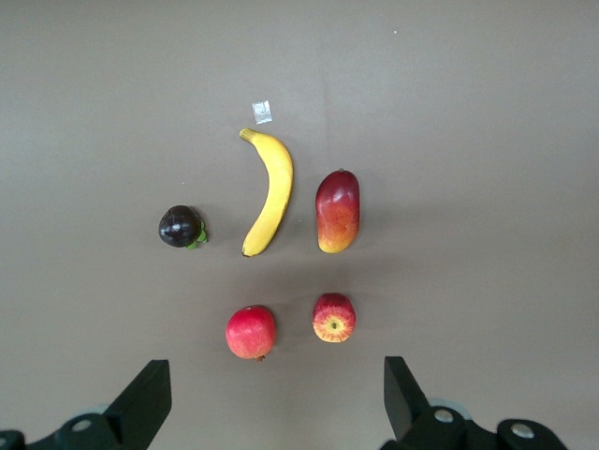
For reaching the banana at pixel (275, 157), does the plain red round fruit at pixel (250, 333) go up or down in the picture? Up
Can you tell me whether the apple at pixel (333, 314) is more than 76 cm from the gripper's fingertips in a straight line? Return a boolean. False
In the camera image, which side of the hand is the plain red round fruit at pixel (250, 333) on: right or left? Left
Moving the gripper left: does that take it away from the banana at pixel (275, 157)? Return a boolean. False
